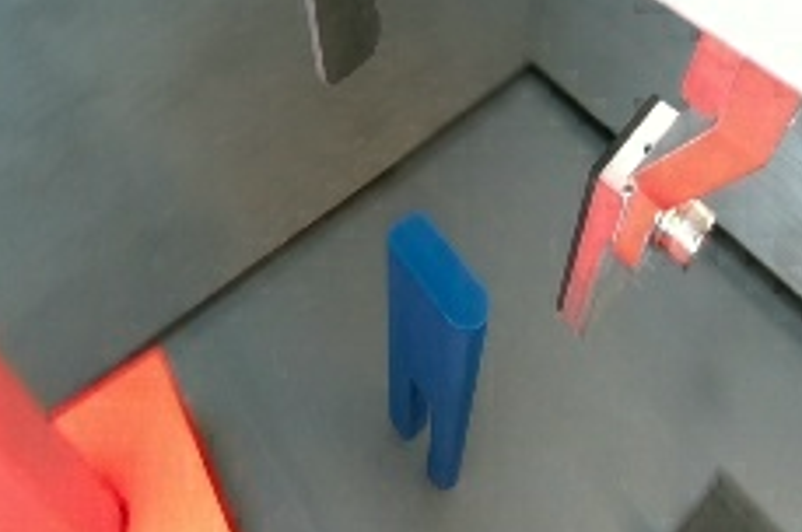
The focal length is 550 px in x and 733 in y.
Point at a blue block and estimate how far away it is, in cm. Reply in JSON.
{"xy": [436, 309], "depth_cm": 17.0}
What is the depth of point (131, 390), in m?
0.20
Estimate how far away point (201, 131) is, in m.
0.27
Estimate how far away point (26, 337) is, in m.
0.23
